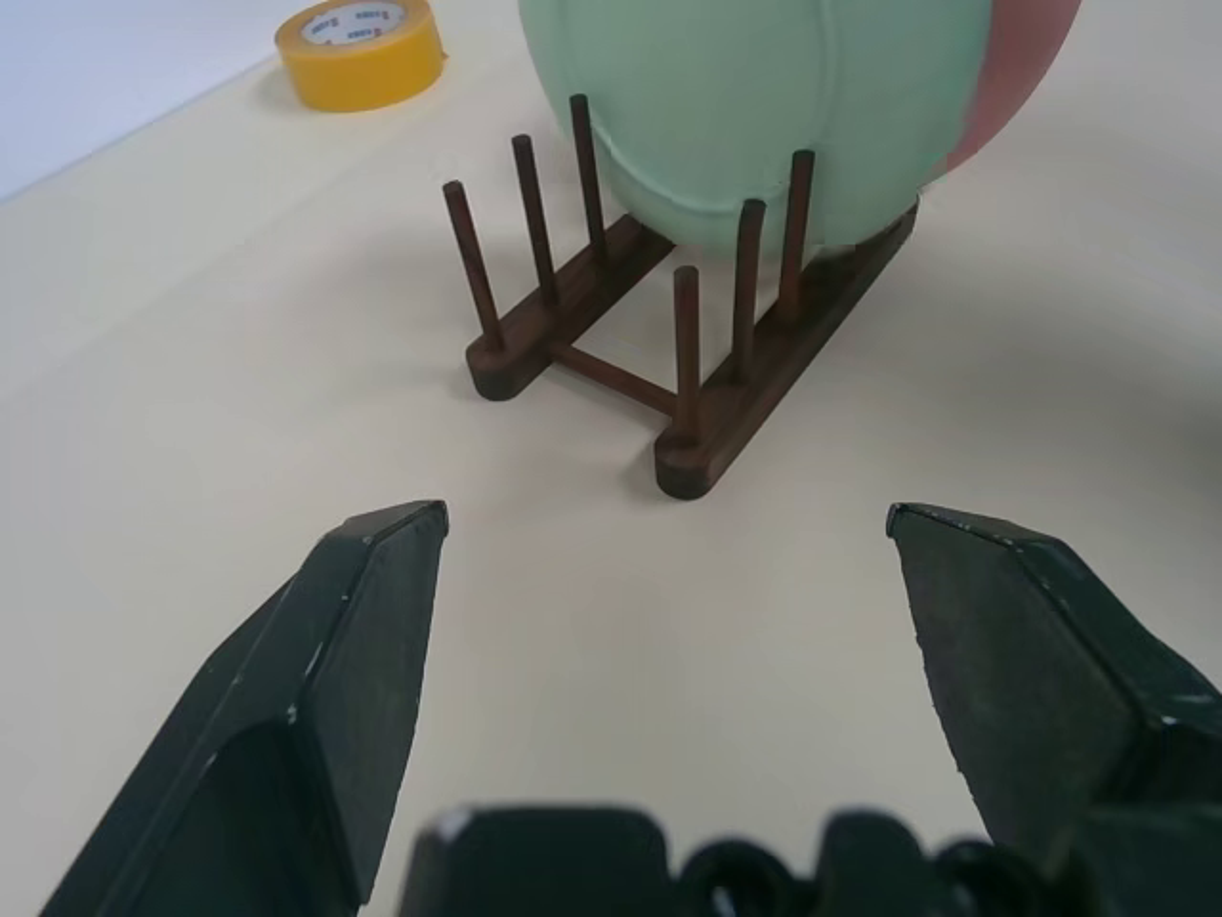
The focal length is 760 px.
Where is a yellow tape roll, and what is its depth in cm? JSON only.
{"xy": [359, 50], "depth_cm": 47.9}
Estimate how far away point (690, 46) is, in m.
0.251
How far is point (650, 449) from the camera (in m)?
0.296
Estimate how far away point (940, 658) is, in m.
0.092
